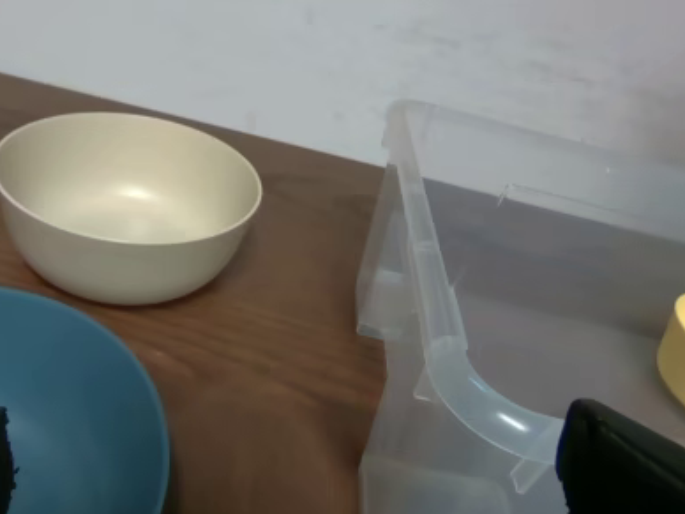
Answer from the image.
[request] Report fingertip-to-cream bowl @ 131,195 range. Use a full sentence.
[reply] The gap between the jaw tips and the cream bowl @ 131,195 is about 36.5 cm.
